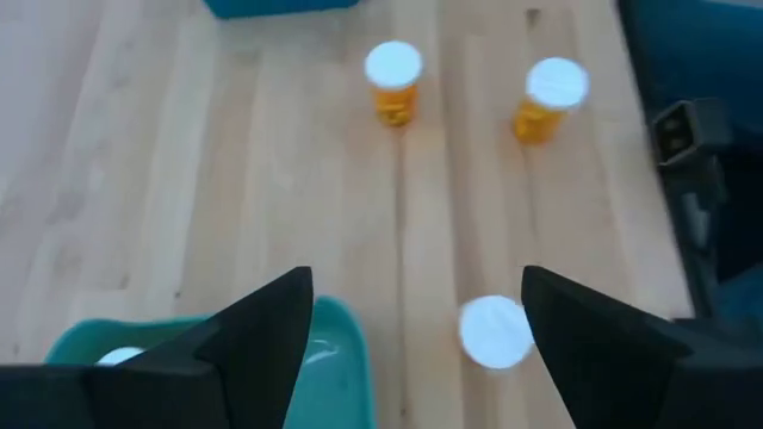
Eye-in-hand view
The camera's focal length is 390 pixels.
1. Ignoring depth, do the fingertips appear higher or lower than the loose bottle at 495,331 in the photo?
higher
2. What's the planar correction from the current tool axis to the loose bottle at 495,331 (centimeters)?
right 5.8, then down 9.3
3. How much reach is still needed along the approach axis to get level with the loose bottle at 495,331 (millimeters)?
105
